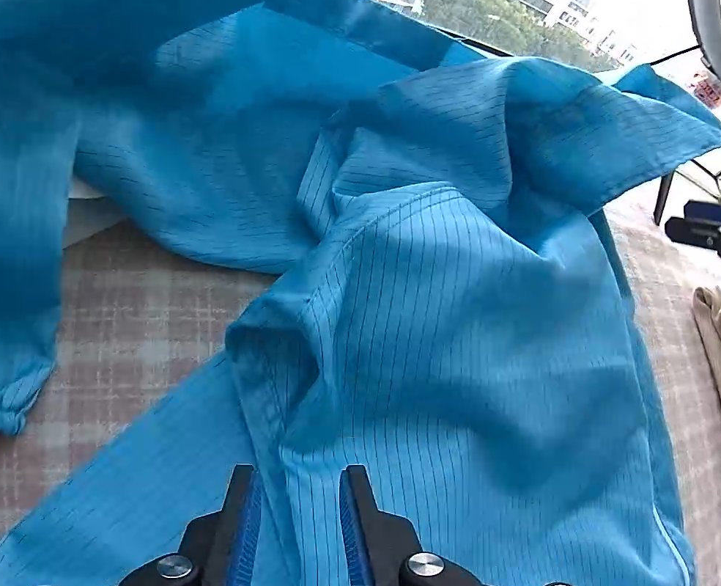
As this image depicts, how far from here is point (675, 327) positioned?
0.394 metres

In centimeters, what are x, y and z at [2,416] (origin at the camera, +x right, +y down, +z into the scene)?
(-16.2, 5.1, 15.1)

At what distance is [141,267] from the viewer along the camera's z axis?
8.58 inches

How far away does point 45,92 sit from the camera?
166 millimetres

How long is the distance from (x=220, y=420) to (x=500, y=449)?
143 mm

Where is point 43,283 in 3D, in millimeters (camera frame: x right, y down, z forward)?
(-145, -9, 172)

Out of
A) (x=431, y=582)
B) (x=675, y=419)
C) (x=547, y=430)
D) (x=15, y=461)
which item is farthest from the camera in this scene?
(x=675, y=419)

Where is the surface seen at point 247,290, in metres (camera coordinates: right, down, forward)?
(-0.060, -0.002, 0.234)

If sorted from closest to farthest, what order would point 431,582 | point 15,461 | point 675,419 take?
point 431,582 → point 15,461 → point 675,419

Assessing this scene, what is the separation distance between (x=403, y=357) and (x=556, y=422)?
103 mm

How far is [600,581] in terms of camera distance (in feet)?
0.662

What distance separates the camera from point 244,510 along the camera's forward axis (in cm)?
9.2

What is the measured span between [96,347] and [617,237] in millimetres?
459

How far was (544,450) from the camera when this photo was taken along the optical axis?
0.222 m

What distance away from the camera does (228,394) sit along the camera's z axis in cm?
20.2

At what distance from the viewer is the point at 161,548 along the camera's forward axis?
15.8 cm

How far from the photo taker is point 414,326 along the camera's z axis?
196mm

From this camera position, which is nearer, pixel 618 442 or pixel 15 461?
pixel 15 461

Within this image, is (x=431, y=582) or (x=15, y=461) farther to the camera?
(x=15, y=461)

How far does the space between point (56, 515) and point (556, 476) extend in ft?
0.853

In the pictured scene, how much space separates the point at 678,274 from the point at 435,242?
43.6 centimetres

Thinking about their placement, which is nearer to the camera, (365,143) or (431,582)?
(431,582)
